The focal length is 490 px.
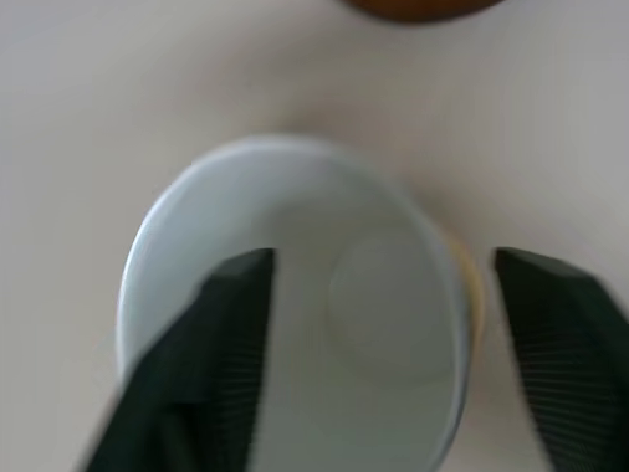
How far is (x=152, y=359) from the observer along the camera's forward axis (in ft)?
0.23

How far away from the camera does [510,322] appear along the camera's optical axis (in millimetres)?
97

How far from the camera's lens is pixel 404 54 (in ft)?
0.55

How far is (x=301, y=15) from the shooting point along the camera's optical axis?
184 millimetres

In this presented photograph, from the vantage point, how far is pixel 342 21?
177 millimetres

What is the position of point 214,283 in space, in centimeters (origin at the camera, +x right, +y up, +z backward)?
(-1.7, -0.8, -8.4)

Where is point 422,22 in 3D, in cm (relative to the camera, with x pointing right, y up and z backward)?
(3.7, 7.3, -16.3)

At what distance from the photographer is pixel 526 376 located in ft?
0.29

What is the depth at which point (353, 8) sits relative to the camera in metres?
0.17

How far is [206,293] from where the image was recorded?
0.08m

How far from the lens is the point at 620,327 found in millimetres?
68
